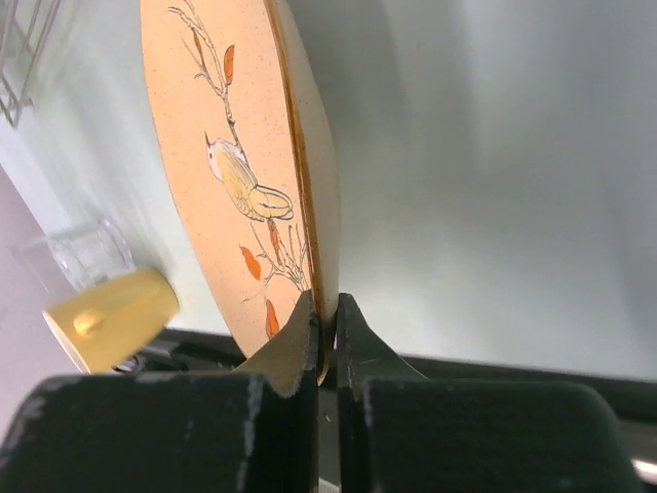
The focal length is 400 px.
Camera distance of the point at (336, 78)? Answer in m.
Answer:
0.172 m
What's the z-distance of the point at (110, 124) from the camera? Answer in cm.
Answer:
33.5 cm
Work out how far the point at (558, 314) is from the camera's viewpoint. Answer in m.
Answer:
0.161 m
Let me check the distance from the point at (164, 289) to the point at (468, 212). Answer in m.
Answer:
0.341 m
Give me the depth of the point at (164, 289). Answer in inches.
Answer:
16.2 in
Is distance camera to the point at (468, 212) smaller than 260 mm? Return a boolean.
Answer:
True
